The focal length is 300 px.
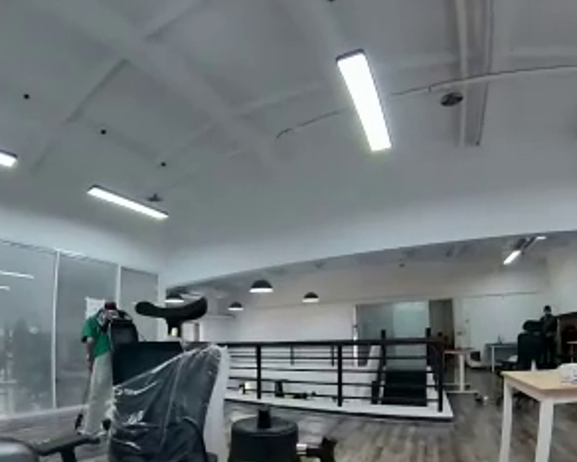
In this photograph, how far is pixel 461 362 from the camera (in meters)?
4.173

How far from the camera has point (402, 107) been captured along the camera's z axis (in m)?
3.508

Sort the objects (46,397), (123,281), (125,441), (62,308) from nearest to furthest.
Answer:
(125,441) < (46,397) < (62,308) < (123,281)

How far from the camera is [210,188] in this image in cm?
508.5

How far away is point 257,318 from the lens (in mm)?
5712

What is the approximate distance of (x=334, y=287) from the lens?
5420 mm

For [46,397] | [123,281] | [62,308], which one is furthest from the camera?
[123,281]

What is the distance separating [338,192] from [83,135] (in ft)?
11.741

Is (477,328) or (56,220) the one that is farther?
(477,328)

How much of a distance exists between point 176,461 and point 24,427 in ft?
11.197

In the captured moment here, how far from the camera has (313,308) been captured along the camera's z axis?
534.9 centimetres

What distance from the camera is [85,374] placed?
3546 millimetres

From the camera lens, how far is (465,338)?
514.3 centimetres

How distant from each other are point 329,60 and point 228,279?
3.632 m

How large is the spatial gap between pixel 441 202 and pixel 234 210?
3166 millimetres

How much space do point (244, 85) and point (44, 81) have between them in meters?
2.182

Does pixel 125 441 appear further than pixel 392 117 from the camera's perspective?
No

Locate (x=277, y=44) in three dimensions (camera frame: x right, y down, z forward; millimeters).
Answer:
(-55, -1823, 2864)

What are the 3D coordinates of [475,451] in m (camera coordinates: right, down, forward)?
(1.708, 1.726, 1.941)

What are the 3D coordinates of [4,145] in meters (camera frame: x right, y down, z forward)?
(-3.652, -1.446, 3.047)

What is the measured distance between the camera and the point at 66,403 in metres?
3.078

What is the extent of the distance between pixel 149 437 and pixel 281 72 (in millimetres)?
3415
